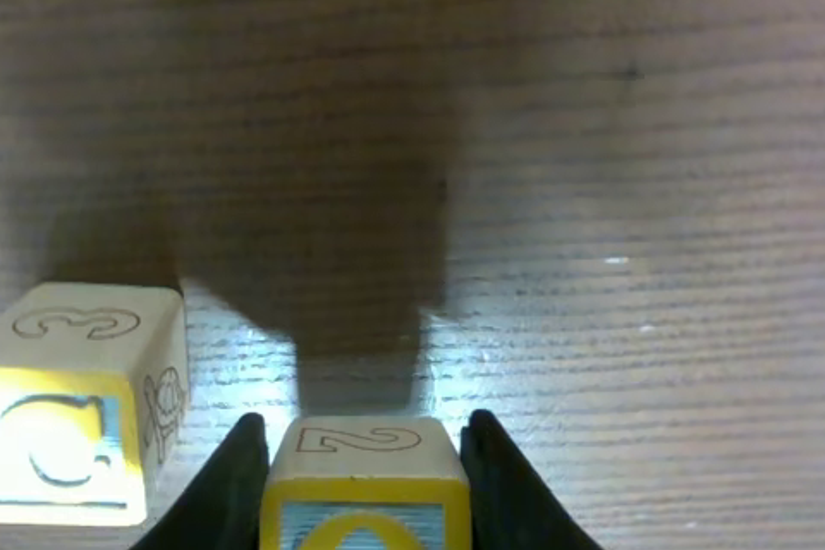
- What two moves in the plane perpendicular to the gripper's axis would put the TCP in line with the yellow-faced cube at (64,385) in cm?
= 4.2 left, 1.8 up
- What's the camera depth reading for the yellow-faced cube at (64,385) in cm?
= 8.2
